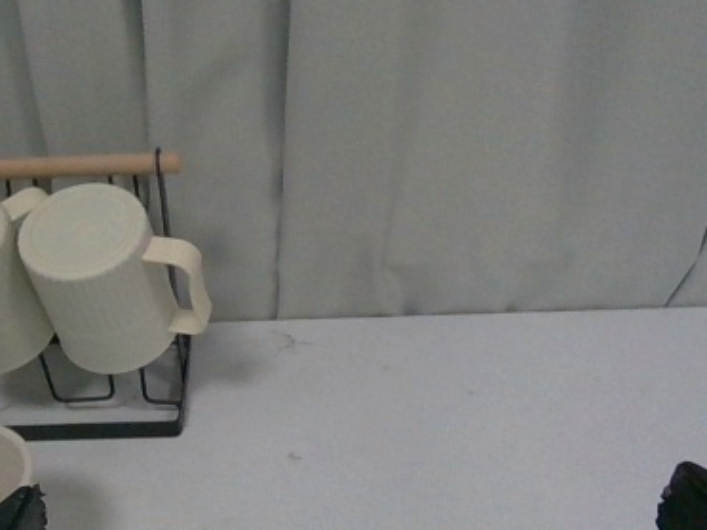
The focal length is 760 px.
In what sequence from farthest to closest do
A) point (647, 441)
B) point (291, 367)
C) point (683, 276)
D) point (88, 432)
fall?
point (683, 276)
point (291, 367)
point (647, 441)
point (88, 432)

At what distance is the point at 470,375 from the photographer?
579 millimetres

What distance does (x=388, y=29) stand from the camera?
502 millimetres

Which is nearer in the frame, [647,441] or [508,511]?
[508,511]

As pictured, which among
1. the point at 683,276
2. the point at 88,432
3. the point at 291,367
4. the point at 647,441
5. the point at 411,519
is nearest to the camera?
the point at 411,519

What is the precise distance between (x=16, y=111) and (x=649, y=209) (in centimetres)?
47.0

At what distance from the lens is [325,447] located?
49.7 cm

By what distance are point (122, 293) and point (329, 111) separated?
198 mm

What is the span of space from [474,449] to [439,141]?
0.22m

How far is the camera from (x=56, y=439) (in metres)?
0.49

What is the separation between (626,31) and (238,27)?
255 millimetres

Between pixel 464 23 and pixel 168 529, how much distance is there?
37.0cm

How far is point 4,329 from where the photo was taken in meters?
0.43

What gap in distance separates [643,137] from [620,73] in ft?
0.17

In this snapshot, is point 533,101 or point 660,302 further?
point 660,302

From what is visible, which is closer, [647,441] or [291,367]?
[647,441]

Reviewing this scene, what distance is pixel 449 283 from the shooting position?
63.6 centimetres

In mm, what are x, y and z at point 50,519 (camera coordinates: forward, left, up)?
(424, 180, -152)

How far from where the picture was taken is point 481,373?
1.911ft

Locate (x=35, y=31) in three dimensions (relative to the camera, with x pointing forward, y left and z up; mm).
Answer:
(468, 201, 148)

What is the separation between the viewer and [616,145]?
0.58 meters

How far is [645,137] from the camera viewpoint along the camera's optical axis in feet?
1.88

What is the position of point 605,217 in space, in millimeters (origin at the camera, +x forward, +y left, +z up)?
(610, -191, 35)
